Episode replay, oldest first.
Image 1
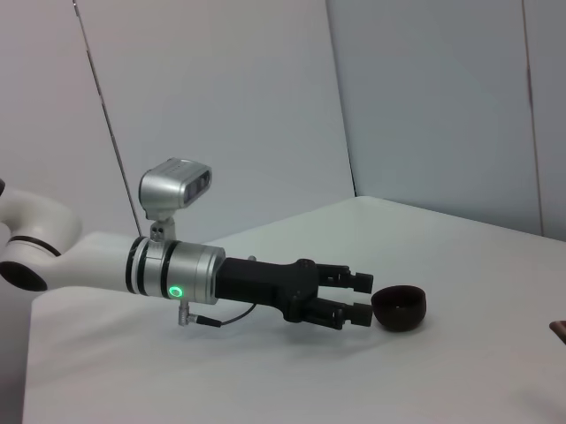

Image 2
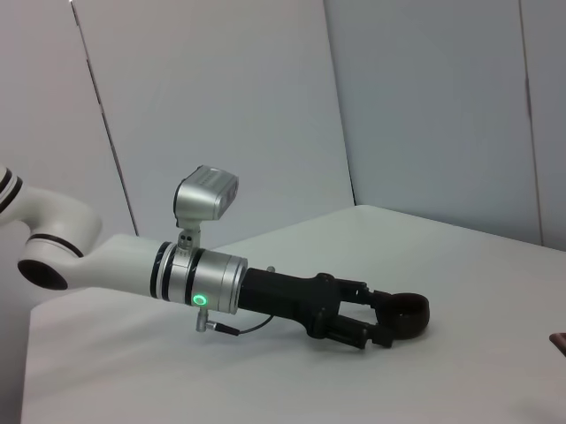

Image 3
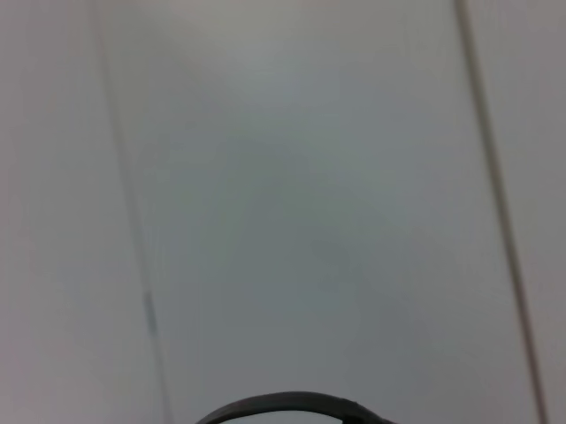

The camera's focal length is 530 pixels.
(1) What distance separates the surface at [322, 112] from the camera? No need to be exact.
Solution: 46 centimetres or so.
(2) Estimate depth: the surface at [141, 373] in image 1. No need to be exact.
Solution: 52 centimetres, roughly.
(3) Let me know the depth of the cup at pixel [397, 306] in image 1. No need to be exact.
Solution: Close to 53 centimetres.
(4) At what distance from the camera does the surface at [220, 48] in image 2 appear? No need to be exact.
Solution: It's 86 centimetres away.
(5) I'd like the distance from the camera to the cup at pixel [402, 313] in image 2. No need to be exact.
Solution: Roughly 51 centimetres.
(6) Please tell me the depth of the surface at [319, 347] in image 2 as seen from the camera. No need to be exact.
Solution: Maybe 52 centimetres.
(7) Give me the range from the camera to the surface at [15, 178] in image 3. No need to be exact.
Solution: 69 centimetres or so.
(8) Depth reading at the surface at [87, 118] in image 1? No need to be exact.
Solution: Approximately 80 centimetres.
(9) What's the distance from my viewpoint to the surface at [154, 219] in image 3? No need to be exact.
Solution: Maybe 59 centimetres.
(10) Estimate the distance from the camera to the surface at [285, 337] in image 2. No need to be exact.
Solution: Roughly 56 centimetres.
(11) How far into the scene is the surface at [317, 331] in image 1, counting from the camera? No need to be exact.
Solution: Approximately 54 centimetres.
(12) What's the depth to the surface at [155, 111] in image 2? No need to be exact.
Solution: Looks like 84 centimetres.
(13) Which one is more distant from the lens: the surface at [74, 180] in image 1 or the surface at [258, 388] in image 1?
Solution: The more distant is the surface at [74, 180] in image 1.
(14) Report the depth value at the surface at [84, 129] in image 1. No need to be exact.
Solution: The depth is 80 centimetres.
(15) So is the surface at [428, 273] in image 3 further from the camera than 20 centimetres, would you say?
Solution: yes
